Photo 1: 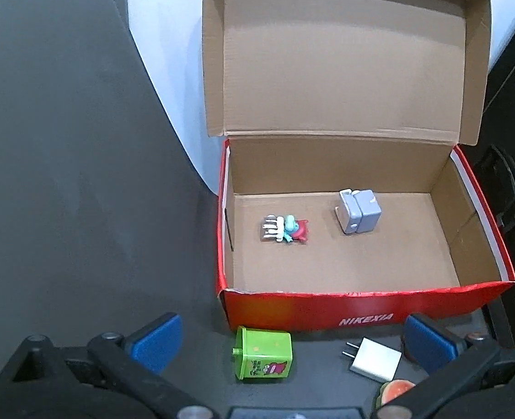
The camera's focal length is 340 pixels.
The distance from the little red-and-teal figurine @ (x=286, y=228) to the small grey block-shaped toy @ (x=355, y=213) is 9 cm.
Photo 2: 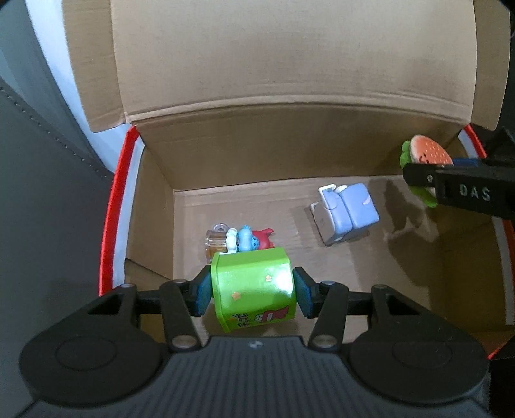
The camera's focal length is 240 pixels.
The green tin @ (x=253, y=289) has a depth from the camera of 14 cm.
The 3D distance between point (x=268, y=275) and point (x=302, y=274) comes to 2 cm.
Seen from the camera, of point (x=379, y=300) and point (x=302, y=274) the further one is point (x=302, y=274).
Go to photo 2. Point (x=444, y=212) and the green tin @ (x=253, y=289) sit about 24 cm from each other.
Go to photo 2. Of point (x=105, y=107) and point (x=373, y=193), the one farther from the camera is point (x=373, y=193).
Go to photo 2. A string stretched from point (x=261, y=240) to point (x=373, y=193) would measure 14 cm.
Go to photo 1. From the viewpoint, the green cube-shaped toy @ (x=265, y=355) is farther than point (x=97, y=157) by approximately 9 cm.
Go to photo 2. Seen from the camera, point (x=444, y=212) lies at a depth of 22 cm.
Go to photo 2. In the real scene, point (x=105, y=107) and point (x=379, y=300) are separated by 20 cm, point to point.
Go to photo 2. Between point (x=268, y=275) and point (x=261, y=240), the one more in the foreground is point (x=268, y=275).
